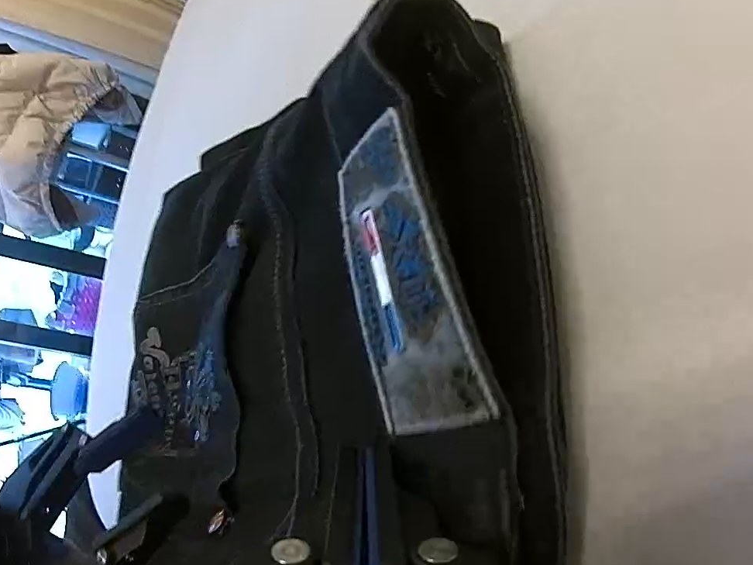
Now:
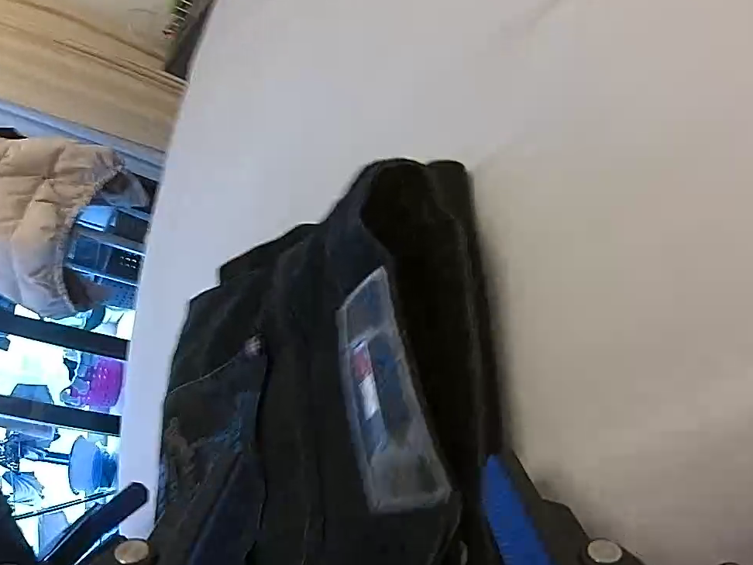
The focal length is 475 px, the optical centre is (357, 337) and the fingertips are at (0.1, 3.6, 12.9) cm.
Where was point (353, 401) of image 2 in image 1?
[359, 288]
